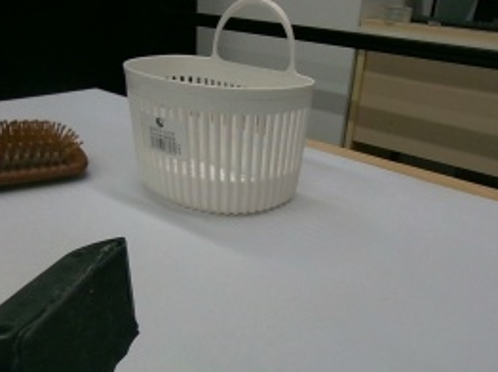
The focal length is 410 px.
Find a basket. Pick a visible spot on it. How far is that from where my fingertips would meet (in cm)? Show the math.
Where the fingertips would meet: pixel (316, 251), depth: about 11.2 cm
Basket: pixel (219, 109), depth: about 28.6 cm
Forward = object depth - fingertip depth = 28.6 - 11.2 = 17.4 cm
Right of the fingertips: about -5.4 cm
Down from the fingertips: about -8.8 cm
Straight-line distance = sqrt(forward^2 + right^2 + down^2) = sqrt(17.4^2 + (-5.4)^2 + (-8.8)^2) = 20.2 cm
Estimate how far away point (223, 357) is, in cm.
20.3
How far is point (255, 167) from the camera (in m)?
0.315
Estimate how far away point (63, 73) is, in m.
1.459
